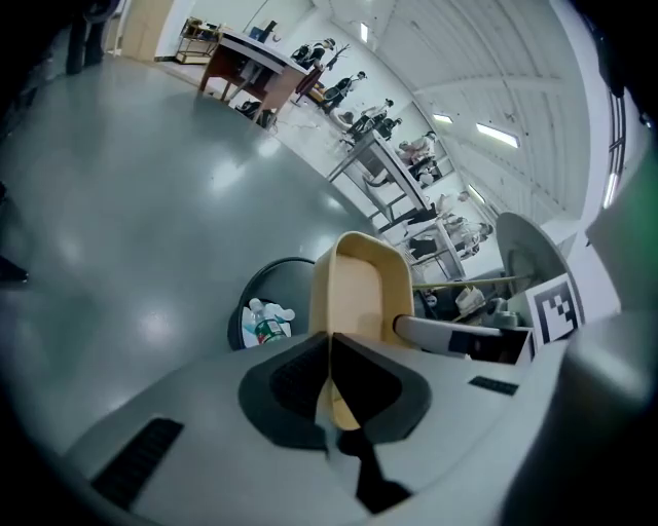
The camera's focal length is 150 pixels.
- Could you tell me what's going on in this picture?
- A gripper holds a tan plastic container near a dark bin with a plastic bottle in it, in a bright white workshop with tables and several people in the background.
- What's the distance from my viewpoint to the bin at pixel (256,293)? Give it in millimetres. Roughly is fine. Format: JSON
- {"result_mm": 443}
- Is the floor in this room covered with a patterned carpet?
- No, it's smooth and bare.
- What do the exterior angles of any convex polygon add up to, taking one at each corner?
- They always add up to 360 degrees.
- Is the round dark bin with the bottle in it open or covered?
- Open
